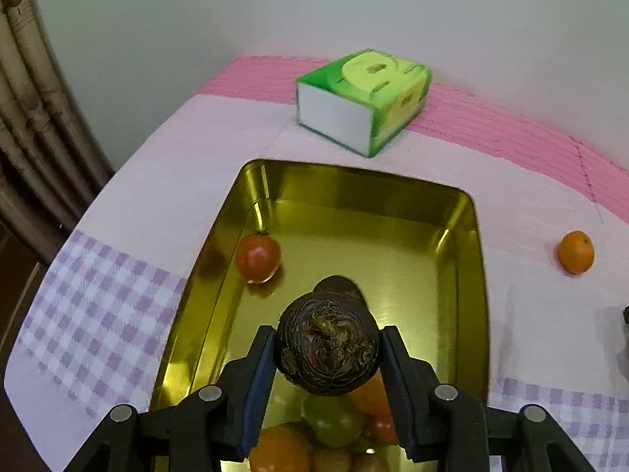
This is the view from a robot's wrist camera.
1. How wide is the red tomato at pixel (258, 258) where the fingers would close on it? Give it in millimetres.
32 millimetres
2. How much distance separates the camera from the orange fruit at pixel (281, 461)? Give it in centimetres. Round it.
13 centimetres
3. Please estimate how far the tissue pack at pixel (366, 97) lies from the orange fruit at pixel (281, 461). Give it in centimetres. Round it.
28 centimetres
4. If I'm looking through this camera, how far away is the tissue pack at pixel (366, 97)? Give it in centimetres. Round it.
25 centimetres
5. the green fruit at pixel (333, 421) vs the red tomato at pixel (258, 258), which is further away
the red tomato
